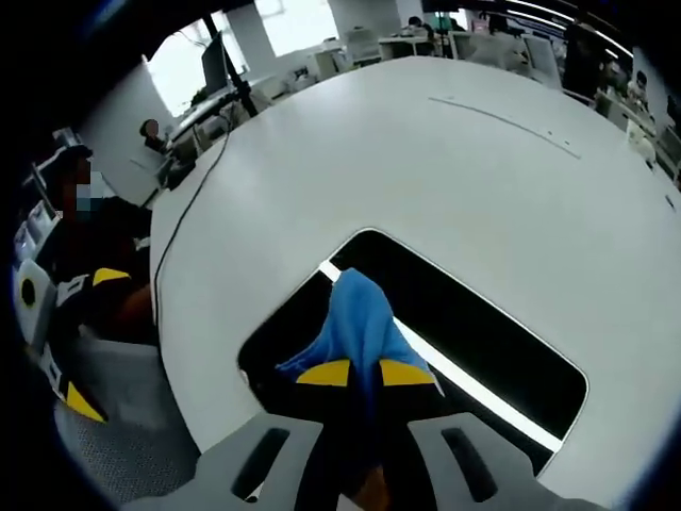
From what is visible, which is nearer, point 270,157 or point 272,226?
point 272,226

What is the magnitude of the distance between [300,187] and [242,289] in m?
0.127

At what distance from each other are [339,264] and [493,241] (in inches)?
4.80

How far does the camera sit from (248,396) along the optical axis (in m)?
0.131

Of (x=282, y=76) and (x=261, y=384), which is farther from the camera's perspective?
(x=282, y=76)

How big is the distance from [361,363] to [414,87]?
52.2 centimetres

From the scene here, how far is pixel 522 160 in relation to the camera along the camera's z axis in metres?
0.192

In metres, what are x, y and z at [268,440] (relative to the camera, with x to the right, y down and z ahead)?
(-0.025, 0.054, 0.048)

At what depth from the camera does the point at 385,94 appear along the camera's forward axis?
0.367 m

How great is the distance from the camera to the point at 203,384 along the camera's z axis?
140mm

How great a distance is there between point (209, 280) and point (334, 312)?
0.160 m

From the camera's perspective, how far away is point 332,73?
125.18 inches

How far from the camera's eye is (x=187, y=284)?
20.6 cm

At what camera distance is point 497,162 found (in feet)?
0.647

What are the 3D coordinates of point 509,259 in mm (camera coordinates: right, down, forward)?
(118, -1, 141)

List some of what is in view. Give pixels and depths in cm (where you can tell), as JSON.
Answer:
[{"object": "mirror", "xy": [478, 340]}, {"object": "blue cloth", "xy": [356, 319], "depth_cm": 11.5}, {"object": "white worktop", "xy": [426, 159], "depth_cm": 21.9}]

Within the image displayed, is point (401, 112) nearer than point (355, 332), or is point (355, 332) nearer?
point (355, 332)

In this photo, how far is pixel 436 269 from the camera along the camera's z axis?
0.481 ft
